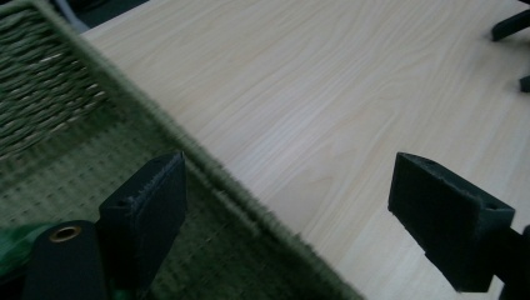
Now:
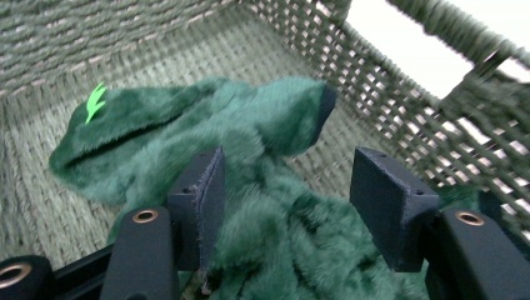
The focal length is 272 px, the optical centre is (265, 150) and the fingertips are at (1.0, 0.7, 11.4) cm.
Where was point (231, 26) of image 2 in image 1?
[98, 131]
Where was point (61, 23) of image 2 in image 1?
out of view
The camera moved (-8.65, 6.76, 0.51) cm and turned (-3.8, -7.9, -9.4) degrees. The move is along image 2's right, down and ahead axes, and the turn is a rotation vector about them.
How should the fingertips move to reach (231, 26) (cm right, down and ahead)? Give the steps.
Match in image 1: (98, 131)
Lens distortion: small
Corrected for the turn = (98, 131) rotated by (3.8, 7.9, 9.4) degrees = (151, 92)
Shift in x = 151 − 231 = -80 px
Pixels from centre = 151 − 265 = -114 px
Depth = (focal length × move right − pixels from centre × move ahead) / shift = (272 × (-8.65) − (-114) × 0.51) / (-80) = (-2352.8 − (-58.14)) / (-80) = -2294.66 / (-80) = 28.7 cm
Right of the camera = (x − centre x) × depth / focal length = (231 − 265) × 28.7 / 272 = -3.6 cm
Down from the camera = (y − centre y) × depth / focal length = (26 − 150) × 28.7 / 272 = -13.1 cm
From the fingertips = (right, down, depth) − fingertips = (-3.6, -13.1, 28.7) − (1.0, 0.7, 11.4) = (-4.6, -13.8, 17.3) cm
If I closed now, would that point be between the fingertips? no
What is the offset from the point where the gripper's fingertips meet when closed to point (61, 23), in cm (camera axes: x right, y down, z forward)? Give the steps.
Match in image 1: out of view, so can't triangulate
Depth ≈ 22.1 cm
Right of the camera = (x − centre x) × depth / focal length = (61 − 265) × 22.1 / 272 = -16.6 cm
Down from the camera = (y − centre y) × depth / focal length = (23 − 150) × 22.1 / 272 = -10.3 cm
From the fingertips = (right, down, depth) − fingertips = (-16.6, -10.3, 22.1) − (1.0, 0.7, 11.4) = (-17.6, -11.0, 10.7) cm
If I closed now, would that point be between the fingertips? no
